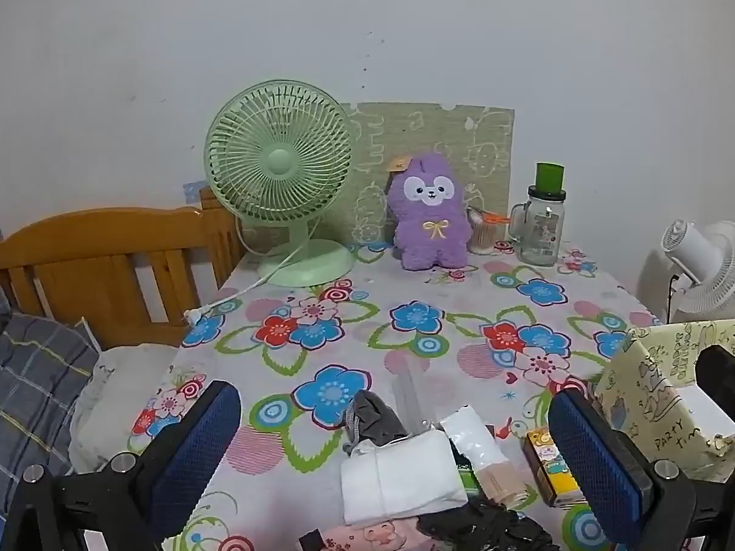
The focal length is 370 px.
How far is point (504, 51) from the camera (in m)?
0.614
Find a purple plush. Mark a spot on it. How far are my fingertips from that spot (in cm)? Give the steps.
Where the fingertips would meet: pixel (391, 375), depth ≈ 13.1 cm
Purple plush: pixel (423, 198), depth ≈ 63.6 cm
Forward = object depth - fingertip depth = 63.6 - 13.1 = 50.5 cm
Right of the fingertips ≈ 5.5 cm
Down from the fingertips ≈ -17.4 cm
Straight-line distance = √(forward² + right² + down²) = √(50.5² + 5.5² + (-17.4)²) = 53.7 cm
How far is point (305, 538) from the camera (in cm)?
22.0
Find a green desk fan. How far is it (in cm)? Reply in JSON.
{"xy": [279, 143], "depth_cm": 45.3}
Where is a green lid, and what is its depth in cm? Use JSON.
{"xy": [547, 173], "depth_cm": 59.9}
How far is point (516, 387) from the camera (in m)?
0.379
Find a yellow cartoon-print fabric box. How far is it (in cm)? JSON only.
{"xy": [638, 397], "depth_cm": 26.0}
